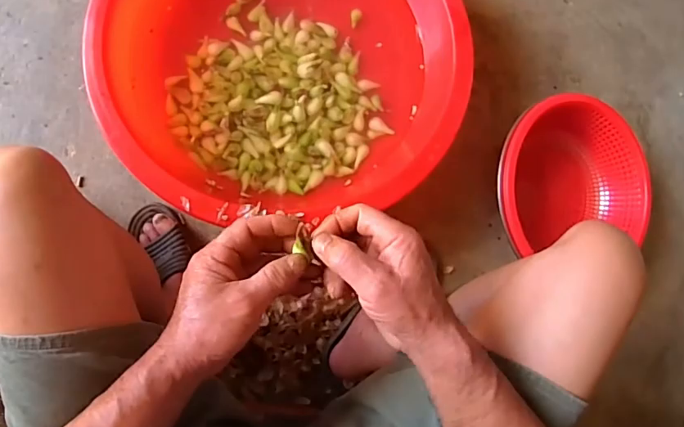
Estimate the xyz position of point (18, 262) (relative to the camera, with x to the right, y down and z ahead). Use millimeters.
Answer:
(-237, 39, 315)

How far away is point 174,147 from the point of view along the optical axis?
0.753 m

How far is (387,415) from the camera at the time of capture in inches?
18.06

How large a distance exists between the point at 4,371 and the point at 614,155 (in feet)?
3.301

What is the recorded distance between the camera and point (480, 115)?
908 millimetres

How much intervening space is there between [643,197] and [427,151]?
1.574 feet

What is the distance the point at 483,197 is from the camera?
900 mm

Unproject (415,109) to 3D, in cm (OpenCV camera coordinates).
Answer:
(12.3, -17.0, 81.1)

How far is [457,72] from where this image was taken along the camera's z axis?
739 millimetres

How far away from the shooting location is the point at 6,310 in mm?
312

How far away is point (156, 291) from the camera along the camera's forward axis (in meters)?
0.471

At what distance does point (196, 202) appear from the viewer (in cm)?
64.2

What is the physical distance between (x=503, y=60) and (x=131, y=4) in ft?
2.253

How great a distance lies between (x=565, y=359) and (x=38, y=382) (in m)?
0.431

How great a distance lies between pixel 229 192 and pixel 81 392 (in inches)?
17.72

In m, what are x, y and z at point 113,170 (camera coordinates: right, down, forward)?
(-0.376, -0.069, 0.768)

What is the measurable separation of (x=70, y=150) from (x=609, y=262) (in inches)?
31.32

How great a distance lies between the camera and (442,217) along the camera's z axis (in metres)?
0.884
